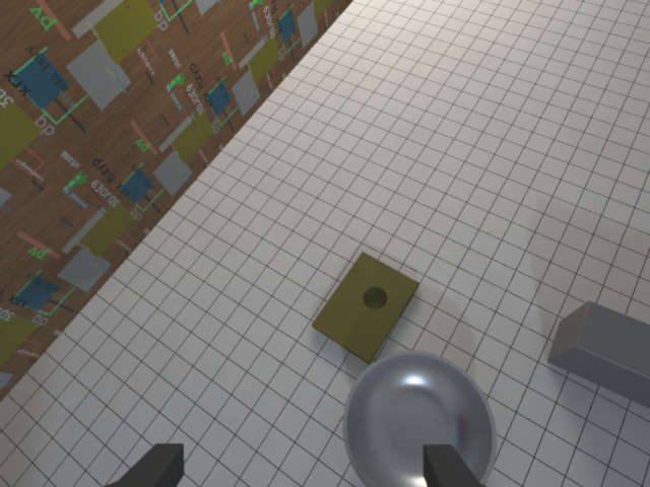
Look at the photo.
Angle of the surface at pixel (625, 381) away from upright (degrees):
0
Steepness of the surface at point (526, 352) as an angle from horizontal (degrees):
0
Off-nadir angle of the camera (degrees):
27
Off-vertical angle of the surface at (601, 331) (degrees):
90
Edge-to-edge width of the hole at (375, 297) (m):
0.02
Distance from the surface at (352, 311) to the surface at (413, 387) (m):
0.08
